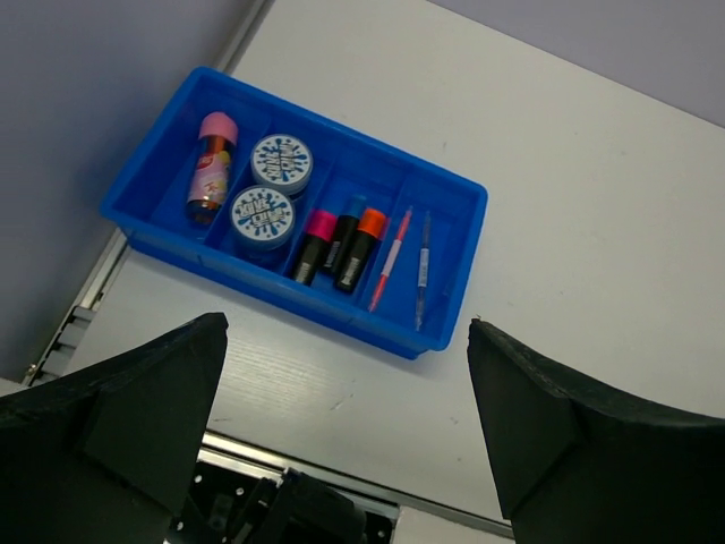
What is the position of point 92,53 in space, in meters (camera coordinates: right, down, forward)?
(-0.234, -0.193, 0.381)

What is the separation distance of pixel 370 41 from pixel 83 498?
0.690m

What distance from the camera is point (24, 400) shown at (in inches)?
2.94

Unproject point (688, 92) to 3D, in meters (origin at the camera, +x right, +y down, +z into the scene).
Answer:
(0.540, -0.305, 0.730)

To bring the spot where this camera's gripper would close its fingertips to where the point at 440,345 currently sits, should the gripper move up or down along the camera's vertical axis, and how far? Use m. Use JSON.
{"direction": "down", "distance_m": 0.048}

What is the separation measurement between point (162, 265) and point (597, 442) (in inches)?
18.86

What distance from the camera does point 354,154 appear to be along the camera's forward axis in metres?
0.499

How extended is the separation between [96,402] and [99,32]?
424mm

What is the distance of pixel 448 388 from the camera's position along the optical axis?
495 millimetres

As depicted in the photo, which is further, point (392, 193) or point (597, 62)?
point (597, 62)

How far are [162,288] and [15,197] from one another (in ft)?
0.501

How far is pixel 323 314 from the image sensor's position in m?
0.465

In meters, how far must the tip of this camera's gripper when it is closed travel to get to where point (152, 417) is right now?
0.067

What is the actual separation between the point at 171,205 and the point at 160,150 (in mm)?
69

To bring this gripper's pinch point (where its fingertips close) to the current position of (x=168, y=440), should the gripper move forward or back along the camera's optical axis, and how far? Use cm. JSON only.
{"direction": "back", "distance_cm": 4.3}

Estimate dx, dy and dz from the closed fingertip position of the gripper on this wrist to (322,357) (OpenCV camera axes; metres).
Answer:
(-0.037, 0.070, 0.328)

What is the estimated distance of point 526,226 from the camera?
59.2cm

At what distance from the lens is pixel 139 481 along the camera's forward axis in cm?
9.3

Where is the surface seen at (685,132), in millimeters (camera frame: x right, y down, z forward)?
(533, -237, 725)

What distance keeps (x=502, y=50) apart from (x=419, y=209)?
0.348m

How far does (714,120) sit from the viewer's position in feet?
2.497

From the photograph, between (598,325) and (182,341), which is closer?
(182,341)

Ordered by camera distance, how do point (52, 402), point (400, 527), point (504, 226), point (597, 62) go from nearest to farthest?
point (52, 402)
point (400, 527)
point (504, 226)
point (597, 62)

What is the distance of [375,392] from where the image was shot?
0.477m

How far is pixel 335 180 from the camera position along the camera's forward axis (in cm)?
53.7

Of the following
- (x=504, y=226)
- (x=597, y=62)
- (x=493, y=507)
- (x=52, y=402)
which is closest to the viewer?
(x=52, y=402)

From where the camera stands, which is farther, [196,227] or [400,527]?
[196,227]
